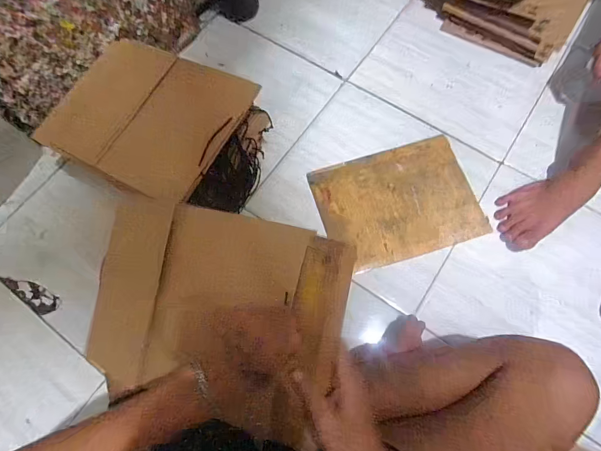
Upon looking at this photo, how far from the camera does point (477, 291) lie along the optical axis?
2.076 feet

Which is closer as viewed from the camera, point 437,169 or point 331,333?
point 331,333

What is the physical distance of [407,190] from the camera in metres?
0.696

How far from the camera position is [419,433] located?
432 millimetres

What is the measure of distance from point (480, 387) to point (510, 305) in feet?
0.910

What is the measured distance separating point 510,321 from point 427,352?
0.274 meters

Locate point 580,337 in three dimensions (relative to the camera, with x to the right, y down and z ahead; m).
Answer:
(0.522, 0.209, 0.616)

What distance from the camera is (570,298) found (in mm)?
624

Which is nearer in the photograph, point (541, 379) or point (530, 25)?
point (541, 379)

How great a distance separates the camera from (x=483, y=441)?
40.0cm

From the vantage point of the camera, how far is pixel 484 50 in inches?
32.97

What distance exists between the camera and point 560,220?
64.9cm

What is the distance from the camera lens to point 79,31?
618 millimetres

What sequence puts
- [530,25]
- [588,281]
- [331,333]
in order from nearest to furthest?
[331,333] < [588,281] < [530,25]

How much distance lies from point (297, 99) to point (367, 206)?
32.5 centimetres

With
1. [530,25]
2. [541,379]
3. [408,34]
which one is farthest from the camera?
[408,34]

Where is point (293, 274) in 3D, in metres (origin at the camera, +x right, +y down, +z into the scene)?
(-0.008, 0.056, 0.379)

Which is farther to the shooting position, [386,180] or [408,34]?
[408,34]

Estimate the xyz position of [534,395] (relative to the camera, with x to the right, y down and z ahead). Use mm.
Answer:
(278, 202, 392)

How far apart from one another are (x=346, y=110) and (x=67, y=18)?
571 mm

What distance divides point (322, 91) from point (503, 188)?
464 mm

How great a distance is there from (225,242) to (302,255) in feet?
0.351

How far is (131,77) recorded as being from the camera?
627 mm
